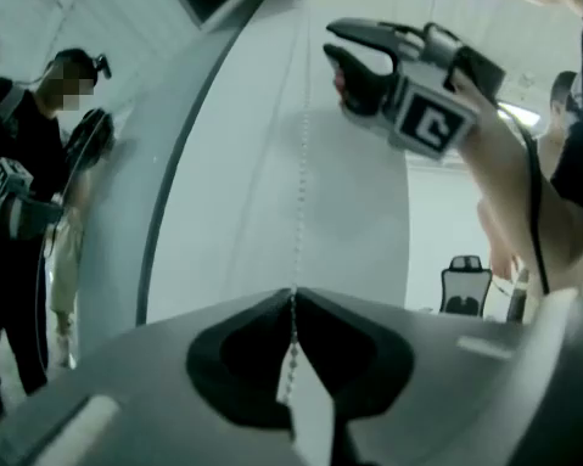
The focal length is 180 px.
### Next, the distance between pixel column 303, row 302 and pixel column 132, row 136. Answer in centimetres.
52.7 centimetres

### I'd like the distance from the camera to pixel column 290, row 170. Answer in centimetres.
21.9 centimetres

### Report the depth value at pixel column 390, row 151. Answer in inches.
7.8 inches

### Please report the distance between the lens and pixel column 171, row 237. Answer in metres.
0.239 metres

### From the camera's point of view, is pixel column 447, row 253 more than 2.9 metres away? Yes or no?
No

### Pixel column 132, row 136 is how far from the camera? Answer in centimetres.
32.0 centimetres

